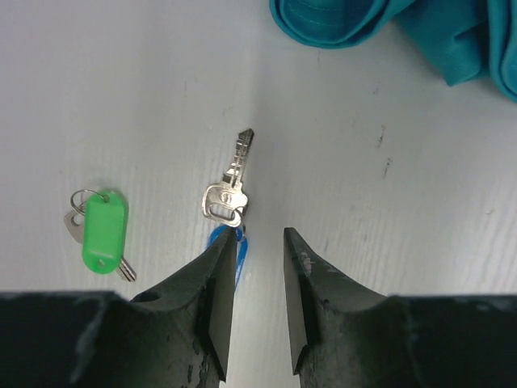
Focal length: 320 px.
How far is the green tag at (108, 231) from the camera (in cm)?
18.0
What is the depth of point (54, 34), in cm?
16.2
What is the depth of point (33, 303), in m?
0.03
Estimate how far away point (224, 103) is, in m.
0.16
